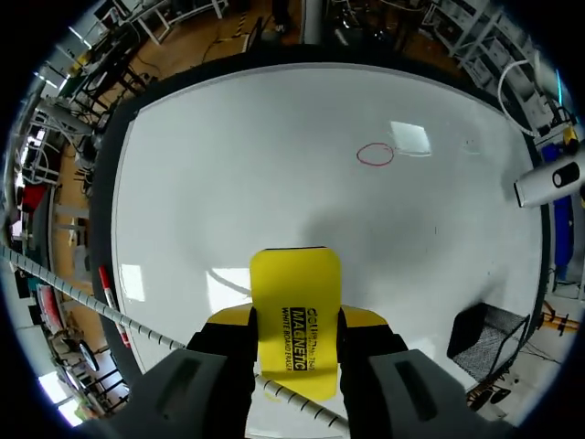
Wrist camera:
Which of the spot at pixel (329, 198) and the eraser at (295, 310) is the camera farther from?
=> The spot at pixel (329, 198).
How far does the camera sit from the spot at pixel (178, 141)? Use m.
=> Approx. 0.203 metres.
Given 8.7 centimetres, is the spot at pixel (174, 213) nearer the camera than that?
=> No.
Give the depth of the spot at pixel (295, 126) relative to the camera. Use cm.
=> Approx. 19.6 centimetres.
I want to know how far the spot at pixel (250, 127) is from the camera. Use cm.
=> Approx. 19.8 centimetres.
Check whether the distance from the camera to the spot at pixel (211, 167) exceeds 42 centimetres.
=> No.
